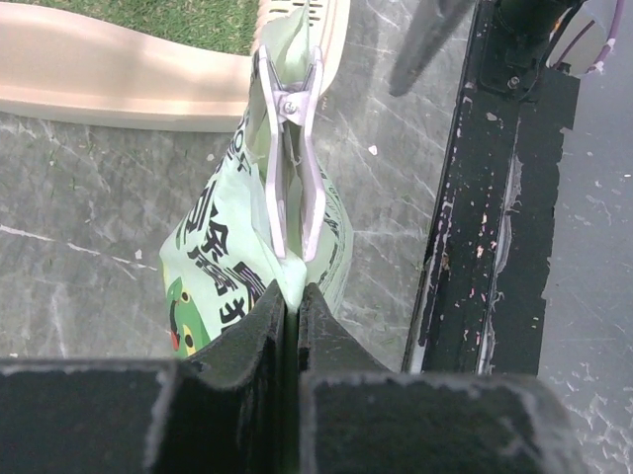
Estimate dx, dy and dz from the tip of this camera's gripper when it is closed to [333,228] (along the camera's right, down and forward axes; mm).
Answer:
(13, -22, 19)

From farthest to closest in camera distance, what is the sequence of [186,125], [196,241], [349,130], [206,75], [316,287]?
[349,130], [186,125], [206,75], [196,241], [316,287]

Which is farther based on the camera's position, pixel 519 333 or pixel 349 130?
pixel 349 130

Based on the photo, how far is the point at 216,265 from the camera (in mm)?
184

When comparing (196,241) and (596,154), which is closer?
(196,241)

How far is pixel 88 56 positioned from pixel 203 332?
0.217m

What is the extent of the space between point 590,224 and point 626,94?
166 millimetres

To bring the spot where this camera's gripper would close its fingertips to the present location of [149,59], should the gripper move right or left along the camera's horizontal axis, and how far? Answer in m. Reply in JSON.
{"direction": "left", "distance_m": 0.110}

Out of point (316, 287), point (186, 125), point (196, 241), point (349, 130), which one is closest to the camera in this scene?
point (316, 287)

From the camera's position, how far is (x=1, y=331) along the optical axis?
35.6 cm

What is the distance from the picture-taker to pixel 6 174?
38.8 centimetres

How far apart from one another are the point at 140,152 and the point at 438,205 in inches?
11.52

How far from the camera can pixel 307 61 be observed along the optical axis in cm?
16.7

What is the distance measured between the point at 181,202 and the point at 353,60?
0.759 feet

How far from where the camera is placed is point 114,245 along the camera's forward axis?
1.253ft

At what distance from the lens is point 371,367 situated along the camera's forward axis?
3.01 inches

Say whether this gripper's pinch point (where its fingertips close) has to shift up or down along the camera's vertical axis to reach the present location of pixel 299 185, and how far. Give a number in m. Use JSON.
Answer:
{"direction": "up", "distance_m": 0.035}

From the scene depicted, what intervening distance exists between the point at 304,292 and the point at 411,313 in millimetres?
287

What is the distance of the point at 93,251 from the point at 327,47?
269mm

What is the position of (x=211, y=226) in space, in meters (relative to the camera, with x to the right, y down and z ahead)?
(-0.045, -0.004, 0.182)

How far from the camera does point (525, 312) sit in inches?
15.65

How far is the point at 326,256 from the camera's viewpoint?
0.159 m

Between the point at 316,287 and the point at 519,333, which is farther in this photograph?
the point at 519,333

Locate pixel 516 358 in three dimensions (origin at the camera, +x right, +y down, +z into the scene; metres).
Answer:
(0.182, 0.111, 0.386)

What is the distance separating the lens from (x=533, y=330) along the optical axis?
0.394m

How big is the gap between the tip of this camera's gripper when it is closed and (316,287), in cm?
1.7

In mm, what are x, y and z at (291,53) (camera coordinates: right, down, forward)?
(-10, -73, 170)
